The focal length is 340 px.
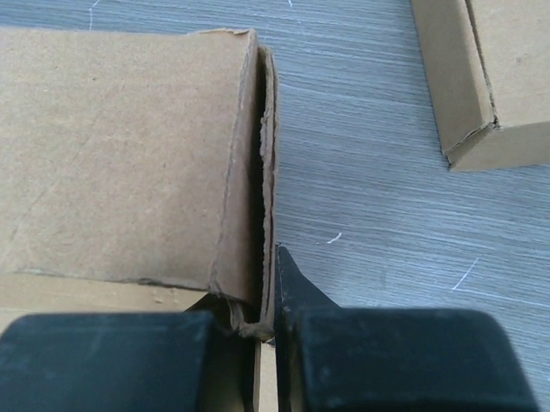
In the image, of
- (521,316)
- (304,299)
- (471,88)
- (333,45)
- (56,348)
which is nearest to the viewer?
(56,348)

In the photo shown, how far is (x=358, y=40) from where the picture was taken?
0.259 metres

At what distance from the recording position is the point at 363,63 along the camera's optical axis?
256 mm

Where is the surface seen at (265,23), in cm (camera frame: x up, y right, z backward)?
(14.8, -0.3, -26.5)

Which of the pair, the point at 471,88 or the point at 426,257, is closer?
the point at 471,88

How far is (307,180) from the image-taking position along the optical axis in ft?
0.811

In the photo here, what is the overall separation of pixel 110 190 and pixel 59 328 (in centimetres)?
4.8

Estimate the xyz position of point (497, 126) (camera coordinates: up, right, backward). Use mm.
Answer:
(46, 124, -183)

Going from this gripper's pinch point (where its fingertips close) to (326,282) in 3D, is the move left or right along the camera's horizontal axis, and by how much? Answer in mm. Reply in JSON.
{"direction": "right", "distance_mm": 42}

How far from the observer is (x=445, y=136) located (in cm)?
23.1

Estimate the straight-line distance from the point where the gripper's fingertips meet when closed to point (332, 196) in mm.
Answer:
109

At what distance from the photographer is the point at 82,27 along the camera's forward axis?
0.906 ft

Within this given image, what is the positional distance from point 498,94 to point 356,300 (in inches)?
5.96

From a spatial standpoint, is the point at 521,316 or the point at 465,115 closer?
the point at 465,115

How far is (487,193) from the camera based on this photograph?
0.238 metres

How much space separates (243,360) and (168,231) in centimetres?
3.4

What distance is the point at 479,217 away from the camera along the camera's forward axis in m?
0.236

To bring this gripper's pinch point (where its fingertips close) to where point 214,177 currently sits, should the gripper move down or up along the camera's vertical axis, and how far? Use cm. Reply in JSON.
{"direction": "up", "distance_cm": 2.5}

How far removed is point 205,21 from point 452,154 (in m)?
0.213

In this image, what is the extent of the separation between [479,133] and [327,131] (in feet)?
0.322

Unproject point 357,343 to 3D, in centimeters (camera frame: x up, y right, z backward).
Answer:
(-1.3, 0.8, -3.2)

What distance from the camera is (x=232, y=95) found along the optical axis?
0.086 m

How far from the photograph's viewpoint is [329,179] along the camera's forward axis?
24.6 cm

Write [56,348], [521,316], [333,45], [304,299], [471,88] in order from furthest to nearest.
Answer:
1. [333,45]
2. [521,316]
3. [471,88]
4. [304,299]
5. [56,348]

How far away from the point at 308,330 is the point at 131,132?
0.067 m

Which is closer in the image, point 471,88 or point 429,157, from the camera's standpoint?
point 471,88

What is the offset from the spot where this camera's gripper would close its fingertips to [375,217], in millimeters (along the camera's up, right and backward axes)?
(12, 77, -91)
